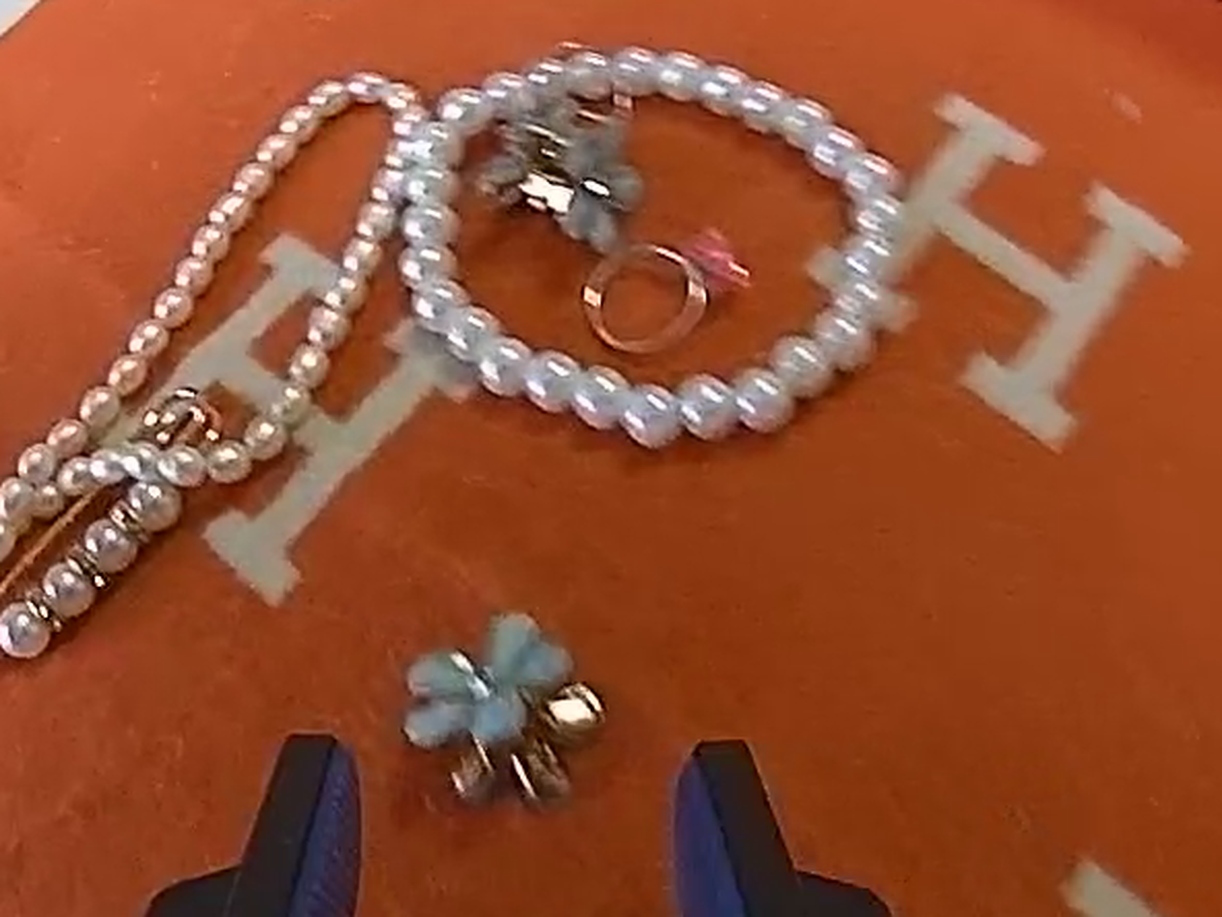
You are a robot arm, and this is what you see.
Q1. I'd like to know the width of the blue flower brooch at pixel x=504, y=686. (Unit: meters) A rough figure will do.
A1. 0.02m

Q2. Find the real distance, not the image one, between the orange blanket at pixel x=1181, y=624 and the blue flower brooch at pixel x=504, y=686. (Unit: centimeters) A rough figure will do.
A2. 9cm

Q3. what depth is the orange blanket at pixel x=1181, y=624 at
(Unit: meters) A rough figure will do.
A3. 0.15m

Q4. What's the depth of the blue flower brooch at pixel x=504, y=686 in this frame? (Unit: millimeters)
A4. 148mm

